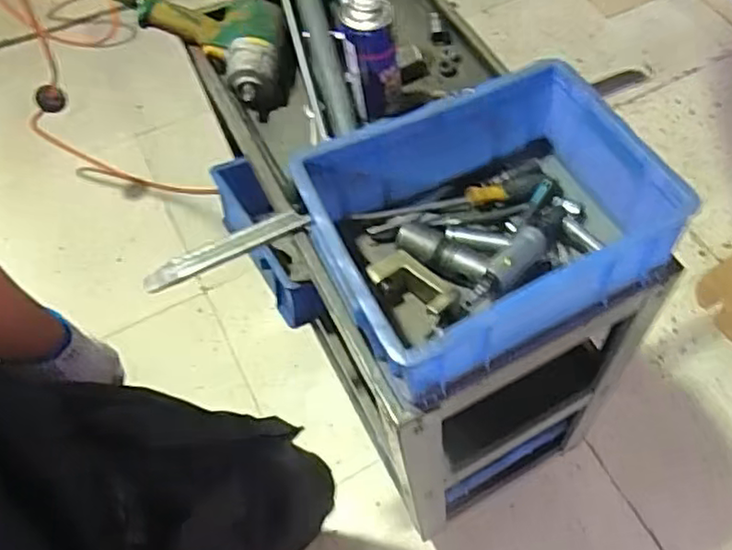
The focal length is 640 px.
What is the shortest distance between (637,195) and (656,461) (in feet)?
2.773

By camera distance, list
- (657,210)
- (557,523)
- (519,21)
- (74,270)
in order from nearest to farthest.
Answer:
(657,210) < (557,523) < (74,270) < (519,21)

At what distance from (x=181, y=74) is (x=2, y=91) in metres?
0.475

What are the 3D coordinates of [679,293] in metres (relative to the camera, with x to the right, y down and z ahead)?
(0.763, 0.045, 1.446)

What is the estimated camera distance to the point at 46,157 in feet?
5.968

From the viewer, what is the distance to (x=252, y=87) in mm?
870

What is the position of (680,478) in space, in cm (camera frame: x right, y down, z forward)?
(64.6, 41.9, 121.8)

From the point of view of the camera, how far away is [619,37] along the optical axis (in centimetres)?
183.2

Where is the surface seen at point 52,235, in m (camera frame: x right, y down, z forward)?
(-0.759, -0.099, 1.750)

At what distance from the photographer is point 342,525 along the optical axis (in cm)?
128.7

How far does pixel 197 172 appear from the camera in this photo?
182.6 cm

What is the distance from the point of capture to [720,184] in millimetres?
1563

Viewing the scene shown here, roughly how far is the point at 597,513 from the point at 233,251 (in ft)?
3.053

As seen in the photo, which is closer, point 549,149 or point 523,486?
point 549,149

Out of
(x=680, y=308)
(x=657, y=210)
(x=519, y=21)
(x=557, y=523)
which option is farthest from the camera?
(x=519, y=21)

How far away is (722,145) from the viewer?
161.8 centimetres

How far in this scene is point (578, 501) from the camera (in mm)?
1232

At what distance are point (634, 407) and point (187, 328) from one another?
3.416 feet

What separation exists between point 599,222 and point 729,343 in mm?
860

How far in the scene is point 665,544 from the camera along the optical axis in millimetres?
1171

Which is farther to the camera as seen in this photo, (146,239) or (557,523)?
(146,239)

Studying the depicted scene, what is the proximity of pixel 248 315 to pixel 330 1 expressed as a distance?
0.785 metres
